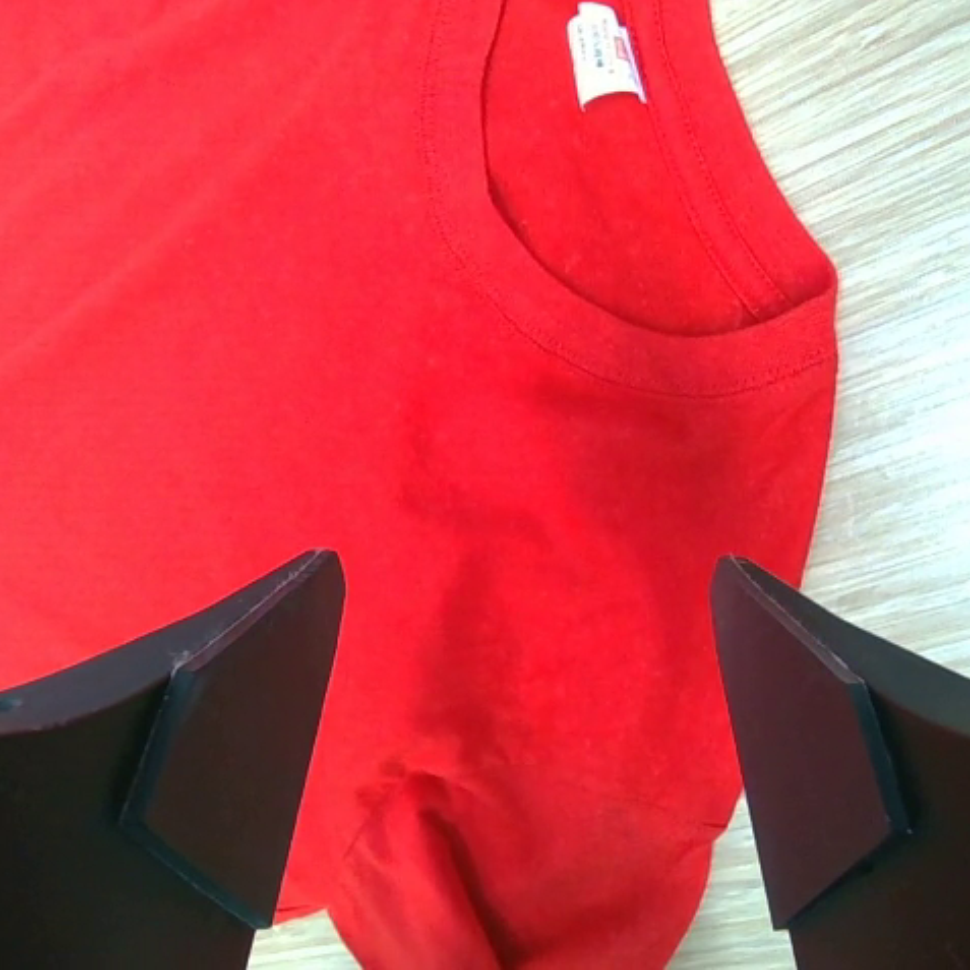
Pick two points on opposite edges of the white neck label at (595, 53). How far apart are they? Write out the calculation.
Real size ≈ 1.8 cm
Edges: (571, 58), (632, 48)
Size in pixels = sqrt((632 - 571)^2 + (58 - 48)^2) = 62 px
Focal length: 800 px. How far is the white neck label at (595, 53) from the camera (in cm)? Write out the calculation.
Depth = focal length * real size / size in pixels = 800 * 1.8 / 62 = 23.2 cm
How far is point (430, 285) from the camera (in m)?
0.275
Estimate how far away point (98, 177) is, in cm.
32.1
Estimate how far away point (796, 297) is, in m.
0.235
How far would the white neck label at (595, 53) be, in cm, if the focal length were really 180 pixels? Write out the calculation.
Depth = focal length * real size / size in pixels = 180 * 1.8 / 62 = 5.2 cm
